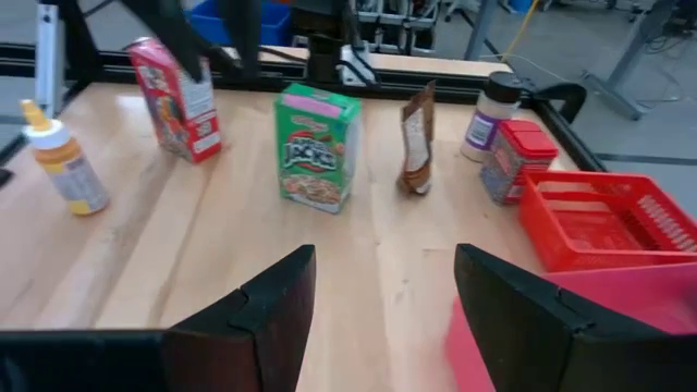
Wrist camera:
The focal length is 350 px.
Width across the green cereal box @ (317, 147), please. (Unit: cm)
8.0 cm.

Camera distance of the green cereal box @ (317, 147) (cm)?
33.6 cm.

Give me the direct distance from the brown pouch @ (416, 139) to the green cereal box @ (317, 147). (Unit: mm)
108 mm.

